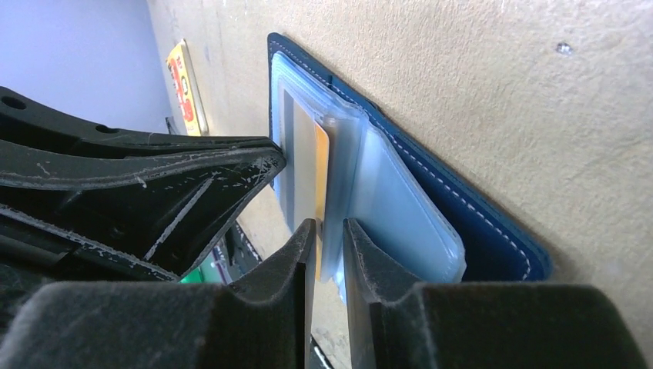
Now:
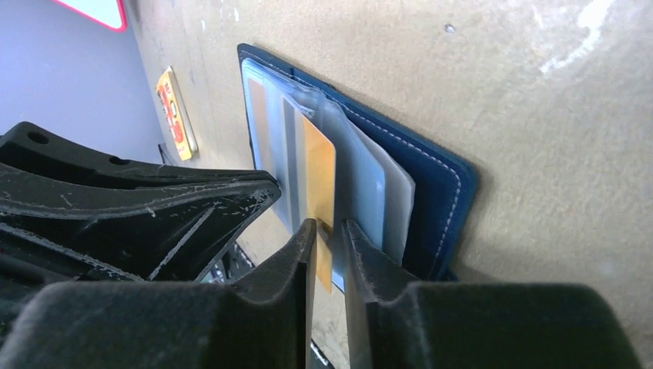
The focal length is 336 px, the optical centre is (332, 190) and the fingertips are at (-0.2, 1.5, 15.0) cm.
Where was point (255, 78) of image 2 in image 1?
[286, 78]
